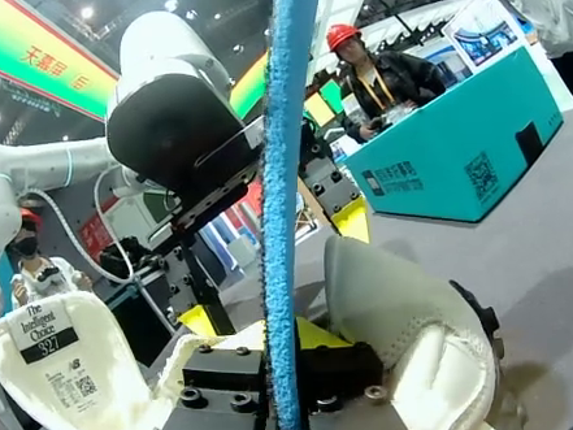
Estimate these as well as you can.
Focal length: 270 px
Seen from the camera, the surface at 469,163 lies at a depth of 0.248m.
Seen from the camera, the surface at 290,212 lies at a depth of 0.063m.
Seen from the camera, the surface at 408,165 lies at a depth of 0.339m.
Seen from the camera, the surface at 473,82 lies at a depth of 0.243m.
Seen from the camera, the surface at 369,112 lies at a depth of 1.409m.
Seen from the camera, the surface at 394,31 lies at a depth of 6.477m.
